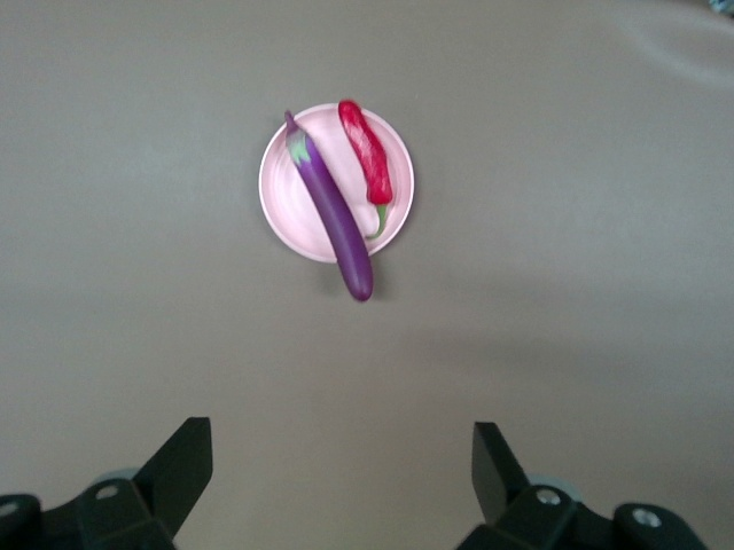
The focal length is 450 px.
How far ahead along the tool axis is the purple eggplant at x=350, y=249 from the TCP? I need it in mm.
384
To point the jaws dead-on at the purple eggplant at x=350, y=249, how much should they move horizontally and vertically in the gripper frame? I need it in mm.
left by 15, up by 66
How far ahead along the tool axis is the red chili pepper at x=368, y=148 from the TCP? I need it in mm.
391
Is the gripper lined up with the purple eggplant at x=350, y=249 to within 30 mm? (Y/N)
N.
